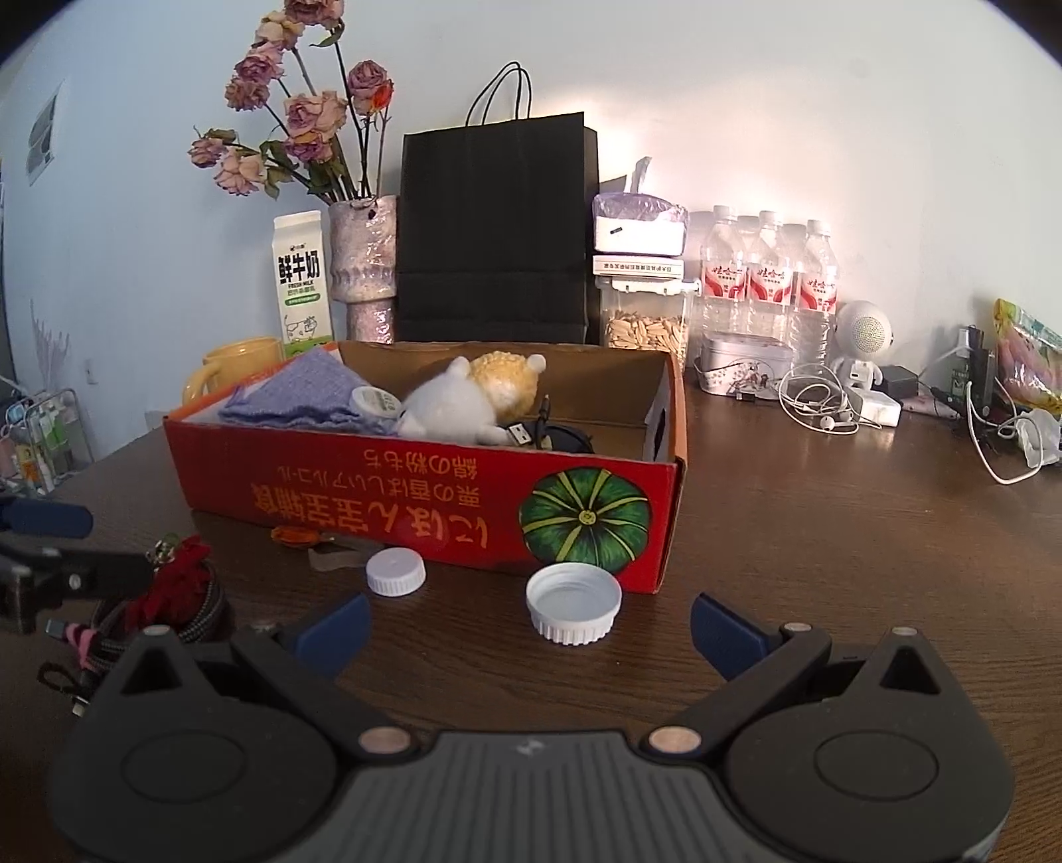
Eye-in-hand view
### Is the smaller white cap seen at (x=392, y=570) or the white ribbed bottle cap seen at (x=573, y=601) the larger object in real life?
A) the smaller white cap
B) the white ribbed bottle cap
B

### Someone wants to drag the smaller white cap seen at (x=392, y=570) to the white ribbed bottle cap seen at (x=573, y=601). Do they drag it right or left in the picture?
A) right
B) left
A

